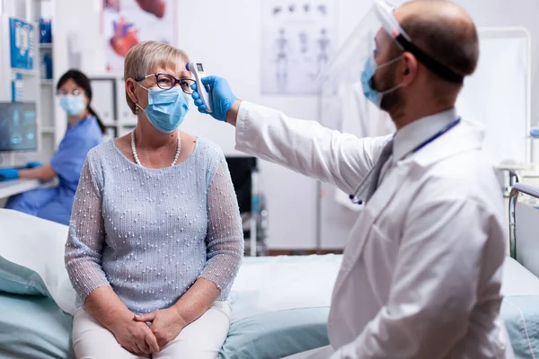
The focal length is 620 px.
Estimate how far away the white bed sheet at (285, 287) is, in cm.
197.7
